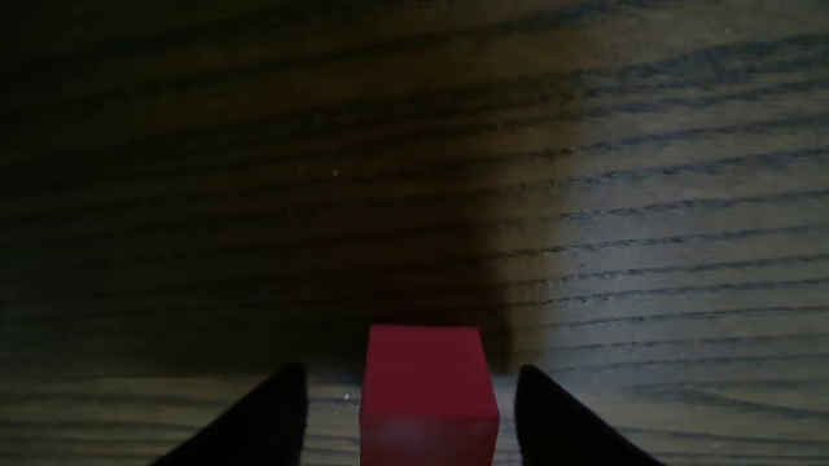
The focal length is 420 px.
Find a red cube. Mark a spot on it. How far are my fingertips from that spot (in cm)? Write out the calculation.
Where the fingertips would meet: at (406, 389), depth ≈ 9.6 cm
Red cube: at (430, 408), depth ≈ 7.3 cm
Ahead = object depth − fingertip depth = 7.3 − 9.6 = -2.3 cm
Right of the fingertips ≈ 0.4 cm
Down from the fingertips ≈ -0.5 cm
Straight-line distance = √(ahead² + right² + down²) = √((-2.3)² + 0.4² + (-0.5)²) = 2.4 cm
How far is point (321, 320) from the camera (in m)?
0.097
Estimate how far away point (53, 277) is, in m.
0.095
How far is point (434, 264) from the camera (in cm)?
9.1
